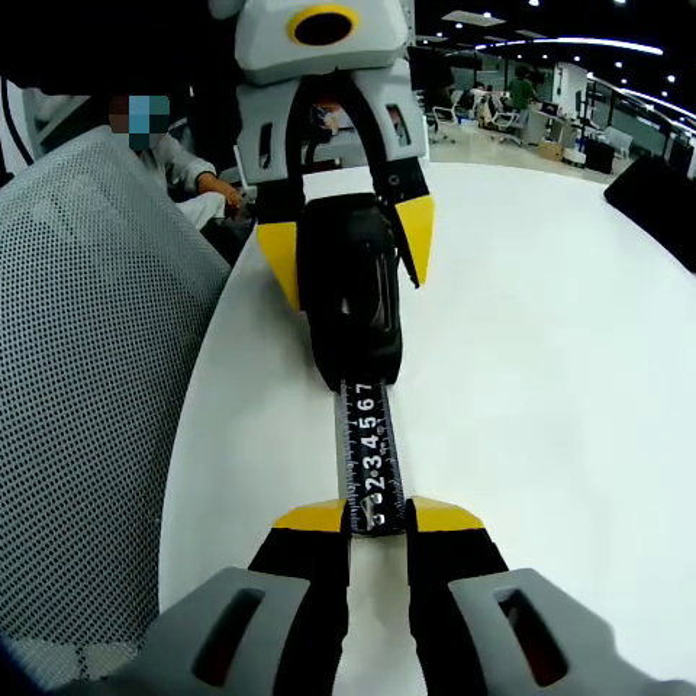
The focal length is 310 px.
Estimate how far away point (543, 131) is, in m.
3.12
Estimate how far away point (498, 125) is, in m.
3.40
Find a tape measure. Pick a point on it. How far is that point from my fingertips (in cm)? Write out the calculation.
Where the fingertips would meet: pixel (379, 497), depth ≈ 12.5 cm
Tape measure: pixel (373, 464), depth ≈ 12.7 cm
Forward = object depth − fingertip depth = 12.7 − 12.5 = 0.2 cm
Right of the fingertips ≈ -0.3 cm
Down from the fingertips ≈ -1.5 cm
Distance = √(forward² + right² + down²) = √(0.2² + (-0.3)² + (-1.5)²) = 1.5 cm
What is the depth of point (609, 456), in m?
0.13
